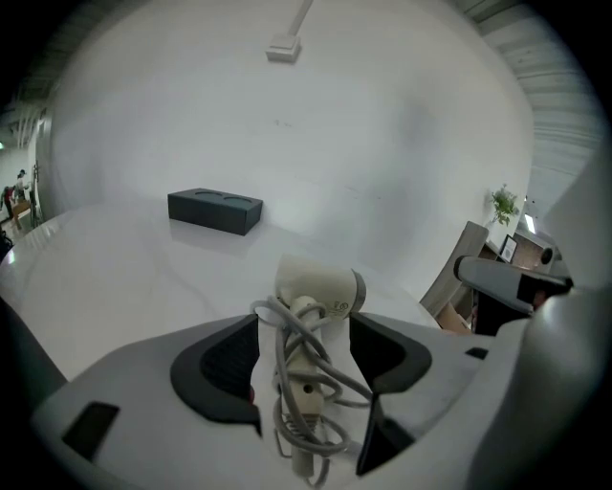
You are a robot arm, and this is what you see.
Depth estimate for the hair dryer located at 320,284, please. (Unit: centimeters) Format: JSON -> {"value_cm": 15.6}
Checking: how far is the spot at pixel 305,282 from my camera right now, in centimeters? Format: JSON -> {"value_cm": 15.4}
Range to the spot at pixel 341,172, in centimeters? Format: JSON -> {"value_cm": 42.2}
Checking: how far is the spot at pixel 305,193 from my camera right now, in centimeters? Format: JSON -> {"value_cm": 44.6}
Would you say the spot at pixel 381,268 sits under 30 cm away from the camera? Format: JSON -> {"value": false}
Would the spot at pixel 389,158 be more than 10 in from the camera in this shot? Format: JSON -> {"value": true}
